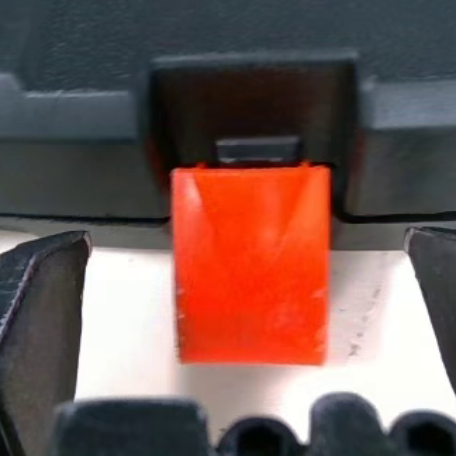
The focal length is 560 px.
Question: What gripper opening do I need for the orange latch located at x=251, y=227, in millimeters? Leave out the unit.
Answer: 27

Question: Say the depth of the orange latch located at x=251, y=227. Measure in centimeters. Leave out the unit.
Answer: 9.7

